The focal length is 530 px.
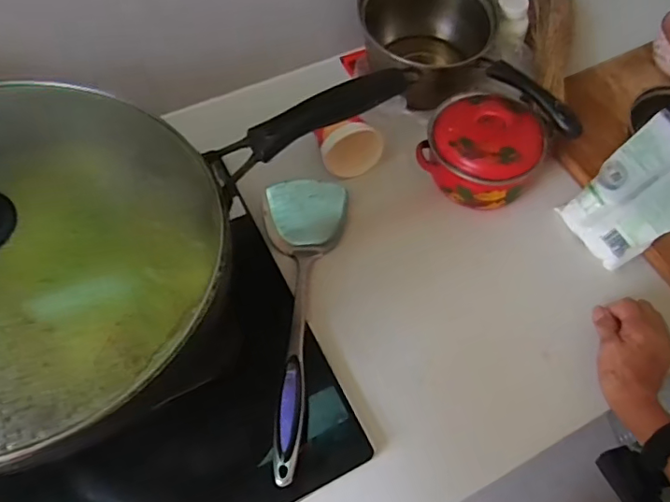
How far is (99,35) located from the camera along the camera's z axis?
715 millimetres

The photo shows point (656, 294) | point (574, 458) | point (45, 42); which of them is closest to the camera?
point (656, 294)

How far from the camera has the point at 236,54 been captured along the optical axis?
0.769 meters

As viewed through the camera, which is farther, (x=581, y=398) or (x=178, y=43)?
(x=178, y=43)

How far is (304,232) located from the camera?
64.1 centimetres

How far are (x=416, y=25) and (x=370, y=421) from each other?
20.89 inches

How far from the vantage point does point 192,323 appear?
39.7cm

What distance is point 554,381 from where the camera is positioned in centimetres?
51.6

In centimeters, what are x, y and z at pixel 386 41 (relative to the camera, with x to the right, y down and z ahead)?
(7.5, -27.9, 75.2)

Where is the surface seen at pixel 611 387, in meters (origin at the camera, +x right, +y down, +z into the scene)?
(0.283, 0.138, 0.493)

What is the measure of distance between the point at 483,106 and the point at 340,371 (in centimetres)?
33.8

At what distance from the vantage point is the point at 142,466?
534 mm

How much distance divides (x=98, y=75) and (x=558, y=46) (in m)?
0.589

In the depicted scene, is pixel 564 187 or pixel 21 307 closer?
pixel 21 307

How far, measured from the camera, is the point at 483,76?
2.166ft

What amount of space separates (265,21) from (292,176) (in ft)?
0.715

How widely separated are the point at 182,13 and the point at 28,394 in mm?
521

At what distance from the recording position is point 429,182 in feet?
2.249

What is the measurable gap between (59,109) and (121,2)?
262 mm

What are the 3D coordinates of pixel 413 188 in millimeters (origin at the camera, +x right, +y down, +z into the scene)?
(105, -79, 689)

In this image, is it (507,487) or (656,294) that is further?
(507,487)

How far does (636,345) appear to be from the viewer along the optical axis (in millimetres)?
480

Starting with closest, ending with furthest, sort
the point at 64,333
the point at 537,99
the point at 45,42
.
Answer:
the point at 64,333
the point at 537,99
the point at 45,42
